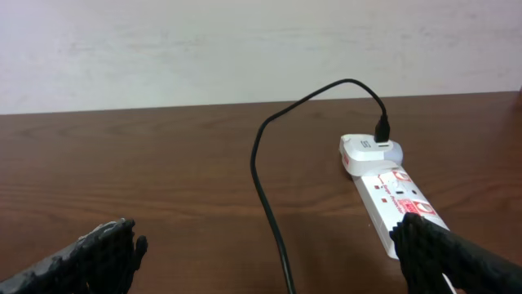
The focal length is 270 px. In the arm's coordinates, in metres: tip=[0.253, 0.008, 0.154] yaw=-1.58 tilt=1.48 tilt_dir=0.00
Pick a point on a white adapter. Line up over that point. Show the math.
White adapter: pixel (371, 151)
Spot straight below the gripper: below the picture
Offset right in the picture ≈ 0.131 m
Offset up in the picture ≈ 0.216 m
Picture right, in the arm's axes = (cos(yaw), sin(yaw)) = (cos(-1.58), sin(-1.58)) = (-0.009, -1.000)
Picture up, in the arm's axes = (-sin(yaw), cos(yaw)) = (1.000, -0.009)
Move = offset right × picture right + offset up × picture up = 0.131 × (-0.009, -1.000) + 0.216 × (1.000, -0.009) = (0.215, -0.133) m
New position = tip + move = (0.253, 0.008) + (0.215, -0.133) = (0.468, -0.125) m
Length of the move = √(0.215² + (-0.133)²) = 0.253 m
Lined up before moving (within 0.02 m)? 0.253 ≥ 0.02, so no
